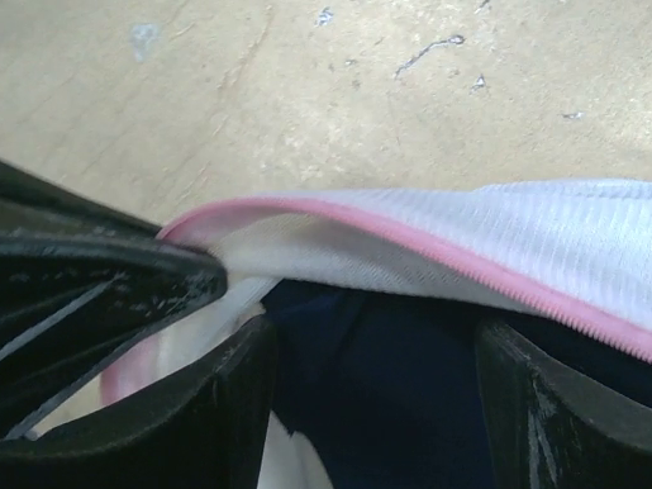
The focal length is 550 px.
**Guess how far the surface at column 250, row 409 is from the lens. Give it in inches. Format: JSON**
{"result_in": 4.7}

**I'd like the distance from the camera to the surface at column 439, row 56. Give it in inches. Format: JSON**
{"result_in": 8.5}

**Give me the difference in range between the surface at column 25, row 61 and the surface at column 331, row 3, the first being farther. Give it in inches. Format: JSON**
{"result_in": 1.8}

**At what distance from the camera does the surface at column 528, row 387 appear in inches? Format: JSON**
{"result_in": 3.7}

